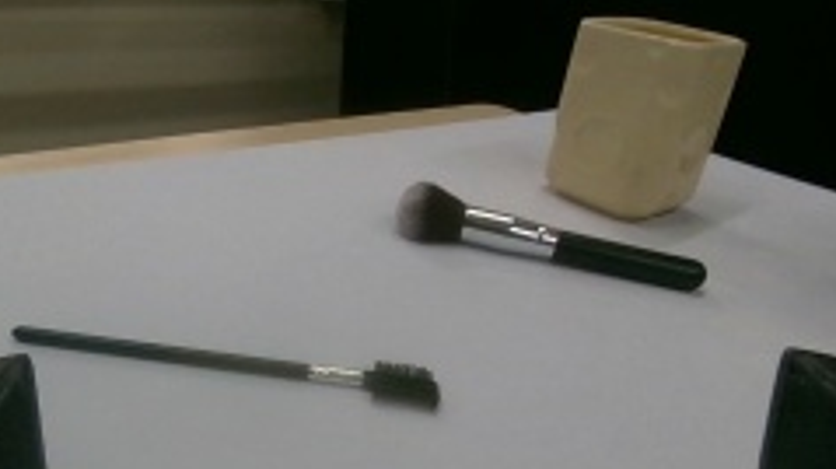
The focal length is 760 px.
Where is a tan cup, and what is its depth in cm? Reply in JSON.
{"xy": [652, 68], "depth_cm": 43.3}
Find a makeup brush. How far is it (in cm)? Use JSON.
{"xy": [435, 218], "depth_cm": 41.0}
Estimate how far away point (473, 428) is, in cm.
27.6
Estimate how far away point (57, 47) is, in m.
1.51
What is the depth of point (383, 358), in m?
0.31
